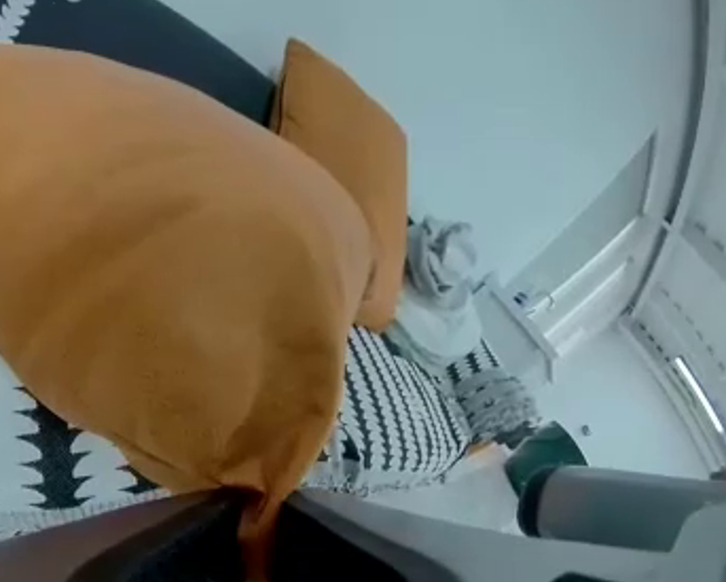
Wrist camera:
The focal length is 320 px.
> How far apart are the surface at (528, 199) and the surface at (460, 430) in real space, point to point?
41.6 inches
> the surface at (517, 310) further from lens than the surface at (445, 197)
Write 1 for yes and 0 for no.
1
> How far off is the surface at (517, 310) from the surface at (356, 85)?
52.1 inches
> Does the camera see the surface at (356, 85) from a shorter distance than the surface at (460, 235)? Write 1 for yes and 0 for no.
1
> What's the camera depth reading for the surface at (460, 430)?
33.9 inches
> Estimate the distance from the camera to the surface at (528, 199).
56.2 inches
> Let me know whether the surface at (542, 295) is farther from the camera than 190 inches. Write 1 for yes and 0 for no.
0
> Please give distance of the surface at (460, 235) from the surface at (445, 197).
11.7 inches
